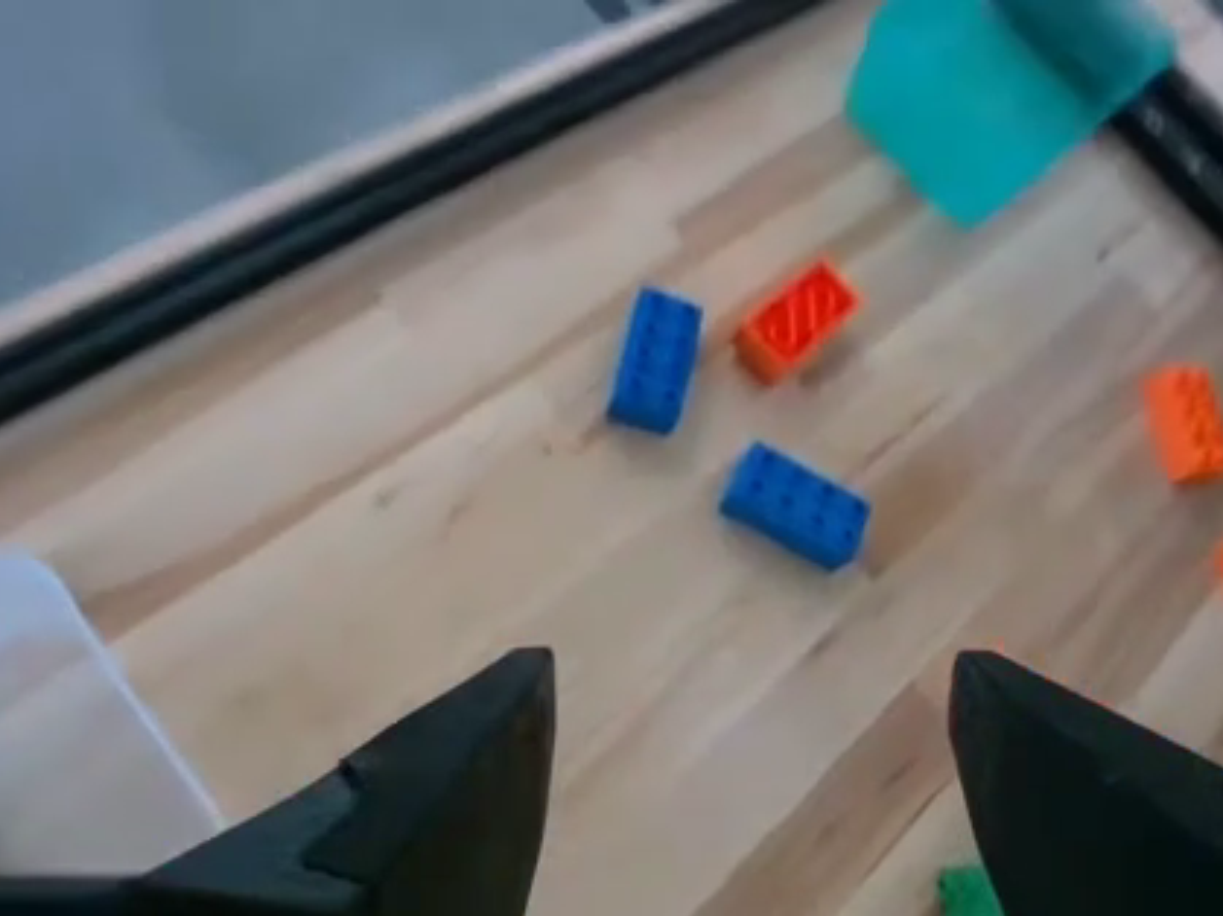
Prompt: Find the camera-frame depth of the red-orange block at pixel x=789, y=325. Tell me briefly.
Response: About 458 mm from the camera.

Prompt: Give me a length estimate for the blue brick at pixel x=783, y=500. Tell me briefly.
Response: Around 64 mm long.

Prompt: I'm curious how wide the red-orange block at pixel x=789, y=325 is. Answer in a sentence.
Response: I'd estimate 36 mm.

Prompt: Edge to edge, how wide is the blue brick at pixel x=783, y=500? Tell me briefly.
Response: Just about 35 mm.

